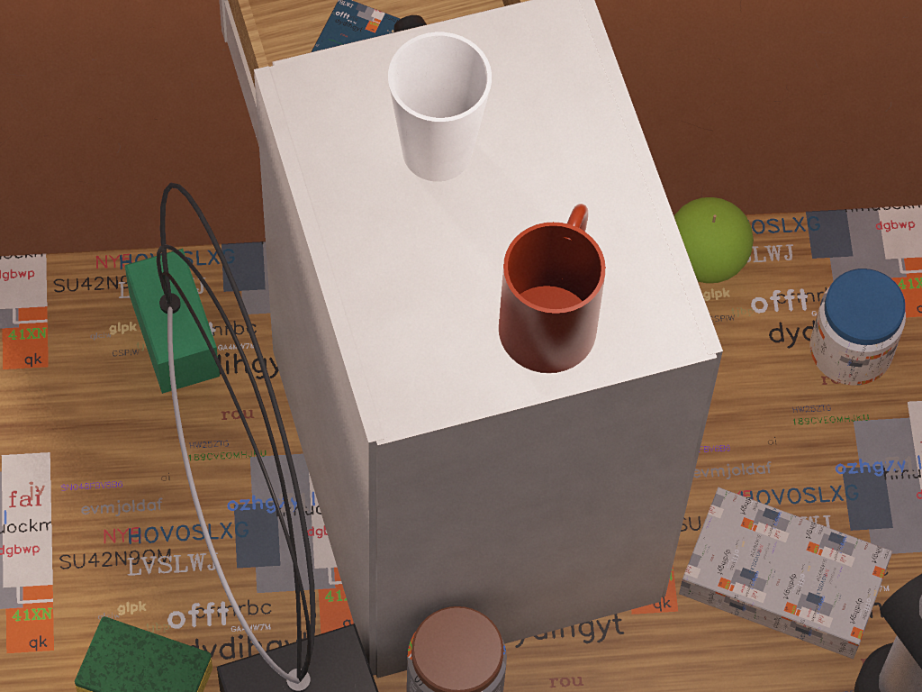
The vector from the spot at <417, 86> to the box at <785, 572> has a length of 0.63 meters.
Comparing how far the mug at <552, 295> and the jar at <858, 327> are from the camera, the farther is the jar.
The direct distance between the mug at <552, 295> and the jar at <858, 327> works out to 0.52 meters.
The 3D distance between the spot at <539, 642> and the spot at <492, 506> comes to 0.32 meters.
In the real scene, the spot at <546, 397> and the spot at <5, 429> are separated by 0.69 meters, point to point.
The picture puts the box at <785, 572> at a depth of 2.65 meters.
The estimated depth of the spot at <417, 86> from the camera is 2.27 meters.
The spot at <303, 315> appears at a camera distance of 2.42 meters.
